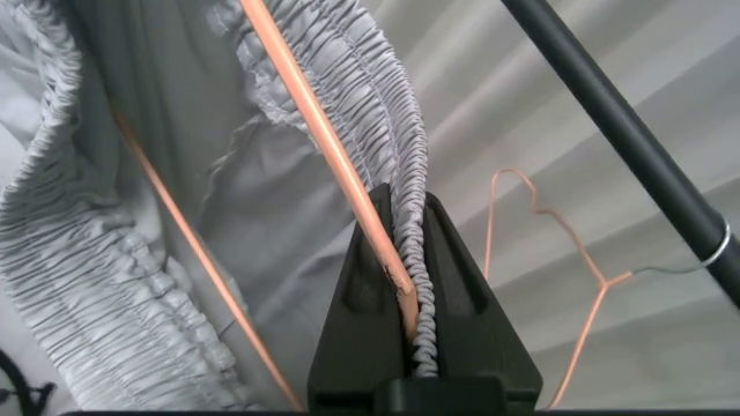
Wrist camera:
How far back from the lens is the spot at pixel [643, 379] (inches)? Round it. 33 in
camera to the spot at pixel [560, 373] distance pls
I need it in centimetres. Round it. 98 cm
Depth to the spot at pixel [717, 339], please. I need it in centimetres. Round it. 75 cm
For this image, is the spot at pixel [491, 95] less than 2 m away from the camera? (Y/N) Y
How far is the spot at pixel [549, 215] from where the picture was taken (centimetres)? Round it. 93 cm
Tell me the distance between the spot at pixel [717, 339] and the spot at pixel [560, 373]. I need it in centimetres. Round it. 35 cm
